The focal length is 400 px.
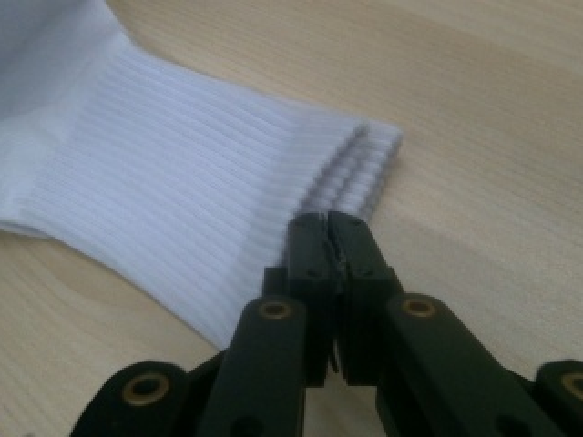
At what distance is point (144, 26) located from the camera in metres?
0.157

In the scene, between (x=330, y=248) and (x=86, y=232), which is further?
(x=86, y=232)

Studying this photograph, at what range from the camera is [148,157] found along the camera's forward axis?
0.124 meters

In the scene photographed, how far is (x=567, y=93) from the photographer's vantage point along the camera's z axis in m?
0.119

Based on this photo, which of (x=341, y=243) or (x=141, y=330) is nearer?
(x=341, y=243)

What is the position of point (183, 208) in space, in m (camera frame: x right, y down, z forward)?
(-0.031, -0.003, 0.113)

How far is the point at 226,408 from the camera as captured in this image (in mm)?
48

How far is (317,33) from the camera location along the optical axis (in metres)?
0.141

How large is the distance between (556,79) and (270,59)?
92mm

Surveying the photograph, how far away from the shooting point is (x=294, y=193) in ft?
0.312

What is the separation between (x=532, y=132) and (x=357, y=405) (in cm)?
9.4

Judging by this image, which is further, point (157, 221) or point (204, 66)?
point (204, 66)

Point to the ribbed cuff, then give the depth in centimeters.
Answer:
[339,168], 9.8 centimeters

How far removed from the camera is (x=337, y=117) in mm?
102

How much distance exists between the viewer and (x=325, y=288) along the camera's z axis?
73 millimetres

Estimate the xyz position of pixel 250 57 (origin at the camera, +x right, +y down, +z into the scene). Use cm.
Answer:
(-1.5, -5.9, 14.4)

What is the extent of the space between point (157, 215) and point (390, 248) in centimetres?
6.9

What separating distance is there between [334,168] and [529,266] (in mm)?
62
